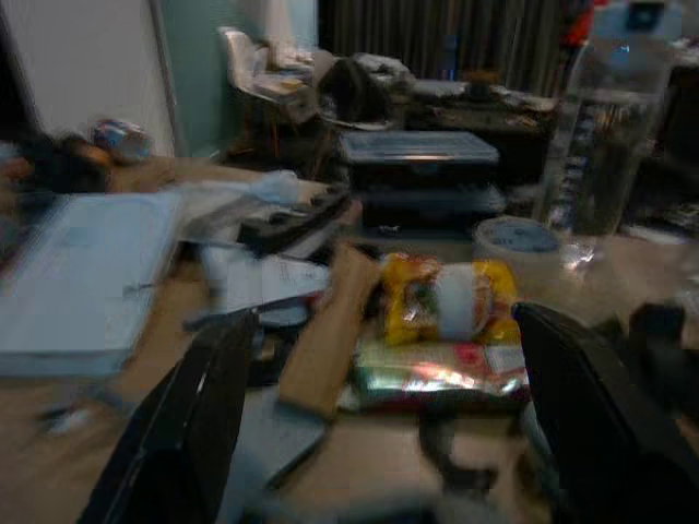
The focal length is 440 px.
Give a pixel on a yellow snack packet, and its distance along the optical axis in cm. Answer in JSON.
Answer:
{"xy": [448, 300], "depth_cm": 31.7}

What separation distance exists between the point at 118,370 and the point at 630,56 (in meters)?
0.46

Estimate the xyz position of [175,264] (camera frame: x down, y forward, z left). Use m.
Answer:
(0.008, 0.436, 0.172)

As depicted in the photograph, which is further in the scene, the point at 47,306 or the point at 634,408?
the point at 47,306

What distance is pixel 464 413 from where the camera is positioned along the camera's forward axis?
288 mm

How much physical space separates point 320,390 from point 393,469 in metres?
0.06

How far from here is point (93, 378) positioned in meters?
0.30

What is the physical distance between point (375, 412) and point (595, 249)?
1.011ft

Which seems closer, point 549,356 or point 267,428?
point 549,356

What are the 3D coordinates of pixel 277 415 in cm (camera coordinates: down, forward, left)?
(9.8, 27.4, 4.5)

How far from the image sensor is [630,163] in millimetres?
382

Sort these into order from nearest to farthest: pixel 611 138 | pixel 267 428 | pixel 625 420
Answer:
pixel 625 420
pixel 267 428
pixel 611 138

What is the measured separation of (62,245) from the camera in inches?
15.66

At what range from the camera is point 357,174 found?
19.98 inches

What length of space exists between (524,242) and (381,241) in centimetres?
15.3

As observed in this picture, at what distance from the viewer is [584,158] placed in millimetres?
396

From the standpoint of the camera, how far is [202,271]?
42.3 centimetres

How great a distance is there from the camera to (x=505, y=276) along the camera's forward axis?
0.35 meters
